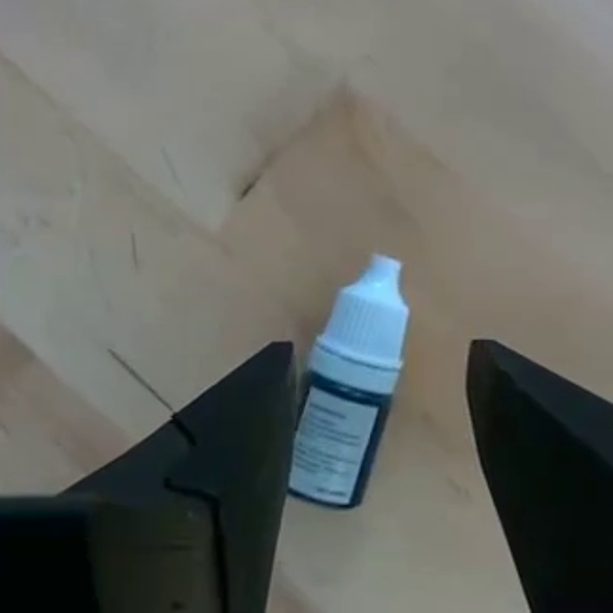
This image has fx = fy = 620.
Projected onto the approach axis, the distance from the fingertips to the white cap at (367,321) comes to 1.1 cm.
